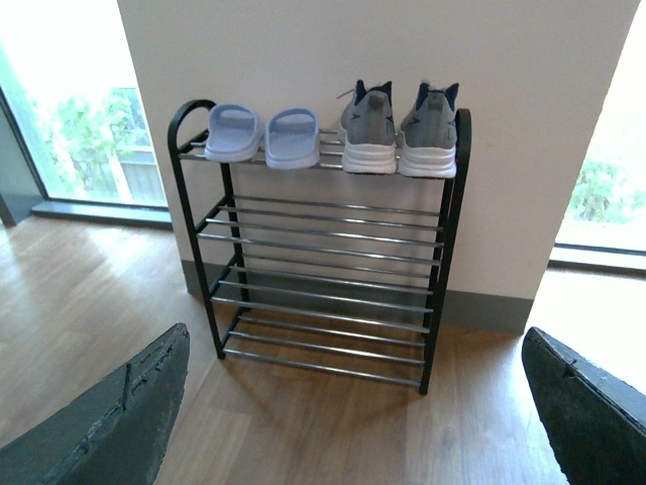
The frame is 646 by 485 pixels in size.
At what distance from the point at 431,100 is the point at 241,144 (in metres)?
0.312

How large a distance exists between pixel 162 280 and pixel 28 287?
410mm

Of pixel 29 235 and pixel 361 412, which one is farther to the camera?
pixel 29 235

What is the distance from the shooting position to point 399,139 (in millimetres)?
636

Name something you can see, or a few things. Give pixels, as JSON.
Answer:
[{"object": "shoe rack", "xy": [324, 253]}, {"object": "cream wall", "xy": [334, 51]}]

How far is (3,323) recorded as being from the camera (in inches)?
43.09

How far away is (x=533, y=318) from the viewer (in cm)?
105.9

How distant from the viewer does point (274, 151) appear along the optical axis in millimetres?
664

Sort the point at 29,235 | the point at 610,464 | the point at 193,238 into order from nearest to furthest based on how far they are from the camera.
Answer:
1. the point at 610,464
2. the point at 193,238
3. the point at 29,235

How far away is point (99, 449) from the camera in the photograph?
6.5 centimetres

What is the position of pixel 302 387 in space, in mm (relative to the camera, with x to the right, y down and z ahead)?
(-47, 316, 903)

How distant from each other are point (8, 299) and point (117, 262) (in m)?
0.309

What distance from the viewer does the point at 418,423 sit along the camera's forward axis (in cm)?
82.1

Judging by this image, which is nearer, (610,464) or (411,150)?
(610,464)

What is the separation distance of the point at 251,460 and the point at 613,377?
32.06 inches

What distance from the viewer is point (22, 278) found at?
126.1 centimetres

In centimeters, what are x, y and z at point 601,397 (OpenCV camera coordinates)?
(5.2, 2.8, 7.4)

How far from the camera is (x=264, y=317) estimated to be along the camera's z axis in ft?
3.476
